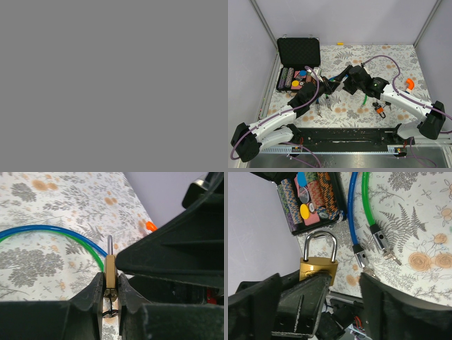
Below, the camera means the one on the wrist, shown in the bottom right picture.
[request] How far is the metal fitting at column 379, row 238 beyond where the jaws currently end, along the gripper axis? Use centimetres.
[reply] 16.1
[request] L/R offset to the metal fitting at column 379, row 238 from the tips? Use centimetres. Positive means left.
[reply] -12.8
